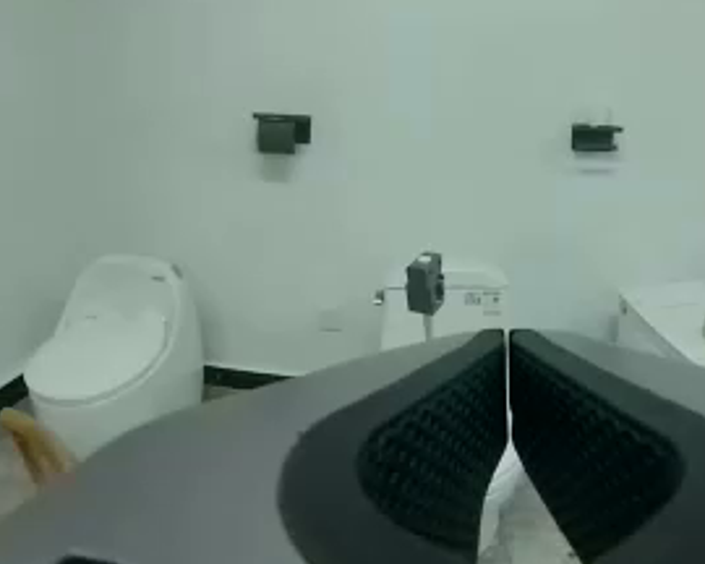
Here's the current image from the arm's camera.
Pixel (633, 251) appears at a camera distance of 1.23 meters.
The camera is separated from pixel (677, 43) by 0.90 meters.
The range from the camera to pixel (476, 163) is 1.24 meters.
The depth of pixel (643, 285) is 1.23 meters.
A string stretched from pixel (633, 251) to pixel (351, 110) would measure 1.16 meters.
